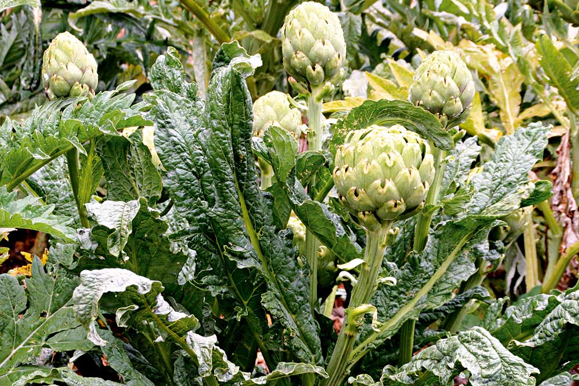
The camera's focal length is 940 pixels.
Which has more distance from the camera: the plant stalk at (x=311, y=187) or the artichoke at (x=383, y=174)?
the plant stalk
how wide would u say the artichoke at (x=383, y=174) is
4.1 inches
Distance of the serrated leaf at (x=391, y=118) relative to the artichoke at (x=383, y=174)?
6.6 inches
